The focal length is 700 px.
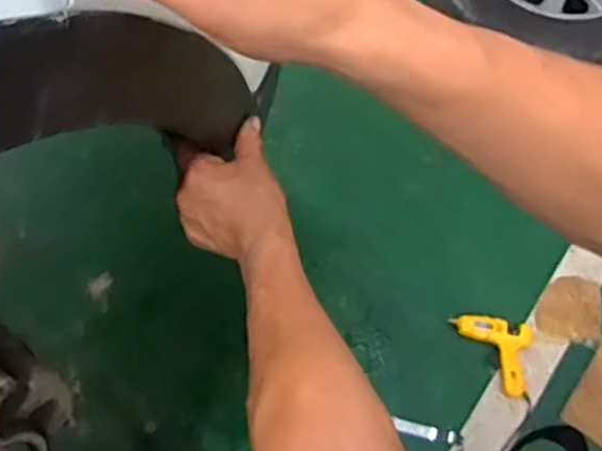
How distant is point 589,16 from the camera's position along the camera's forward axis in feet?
5.603

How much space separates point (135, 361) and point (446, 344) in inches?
28.11

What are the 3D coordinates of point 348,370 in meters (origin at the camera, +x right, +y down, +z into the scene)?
(0.032, 0.096, 0.458)

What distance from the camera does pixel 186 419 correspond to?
1572mm

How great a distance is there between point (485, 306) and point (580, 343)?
0.221 meters

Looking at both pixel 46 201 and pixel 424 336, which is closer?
pixel 424 336

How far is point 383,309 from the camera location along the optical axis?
5.303 feet

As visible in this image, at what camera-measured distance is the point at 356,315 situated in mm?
1632

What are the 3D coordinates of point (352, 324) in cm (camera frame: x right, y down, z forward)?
(12.0, 23.2, 163.5)

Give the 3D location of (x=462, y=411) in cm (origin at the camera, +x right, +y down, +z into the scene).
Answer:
(35.4, 40.9, 152.8)

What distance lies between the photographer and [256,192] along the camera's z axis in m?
0.567

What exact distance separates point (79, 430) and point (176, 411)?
0.706 ft

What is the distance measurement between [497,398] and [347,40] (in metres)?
1.386

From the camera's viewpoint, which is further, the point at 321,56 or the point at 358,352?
the point at 358,352

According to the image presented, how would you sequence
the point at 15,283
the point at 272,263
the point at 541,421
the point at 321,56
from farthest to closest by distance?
the point at 15,283, the point at 541,421, the point at 272,263, the point at 321,56

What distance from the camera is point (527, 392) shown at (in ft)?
5.065

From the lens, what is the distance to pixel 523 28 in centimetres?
180.6

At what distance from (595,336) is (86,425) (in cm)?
115.4

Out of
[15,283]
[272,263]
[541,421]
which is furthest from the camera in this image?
[15,283]

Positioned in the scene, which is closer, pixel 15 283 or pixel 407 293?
pixel 407 293

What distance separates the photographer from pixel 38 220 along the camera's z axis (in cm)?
182.2

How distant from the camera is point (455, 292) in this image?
5.273ft

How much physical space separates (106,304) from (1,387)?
104.5 centimetres
